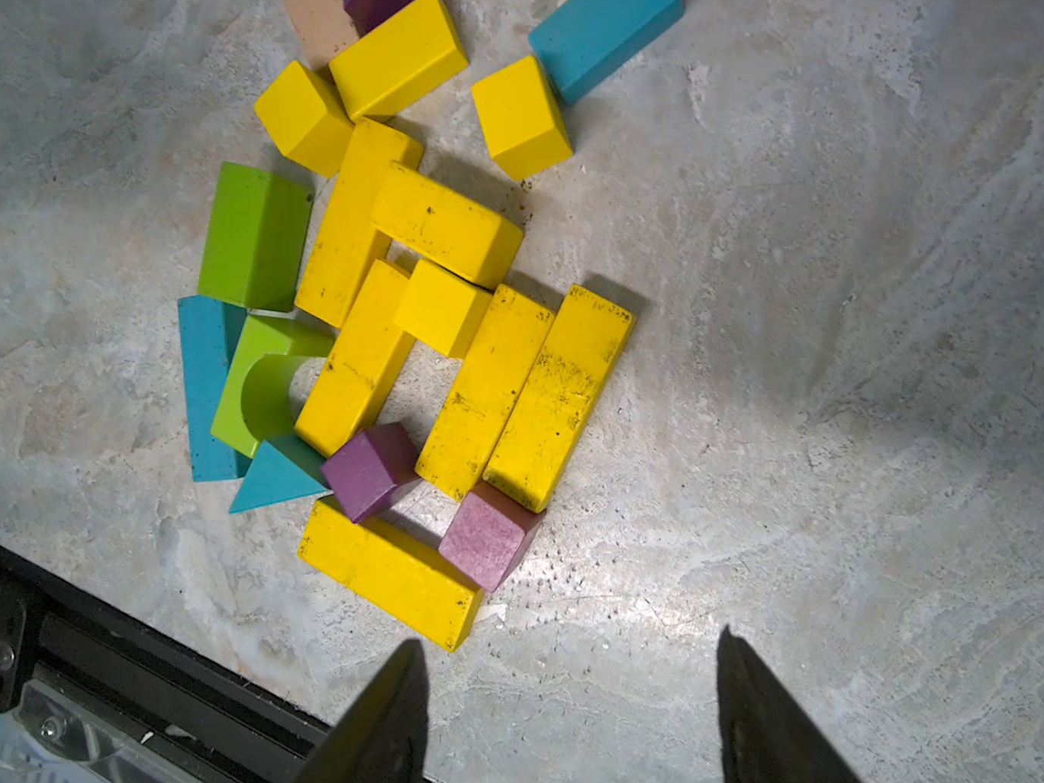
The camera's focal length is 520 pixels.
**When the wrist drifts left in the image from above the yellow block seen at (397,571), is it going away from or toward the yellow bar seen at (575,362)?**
Away from.

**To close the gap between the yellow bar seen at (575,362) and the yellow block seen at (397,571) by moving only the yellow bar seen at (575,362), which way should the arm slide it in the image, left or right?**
Left.

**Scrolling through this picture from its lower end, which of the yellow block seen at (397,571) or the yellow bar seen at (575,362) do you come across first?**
The yellow block.

